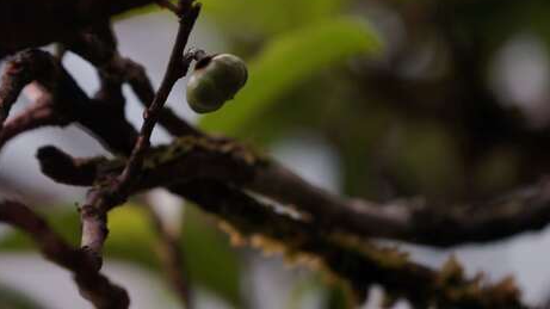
the green leaf at (291, 69) depth from viewpoint	316 millimeters
estimated depth of the unripe fruit at (215, 81)	192 millimeters
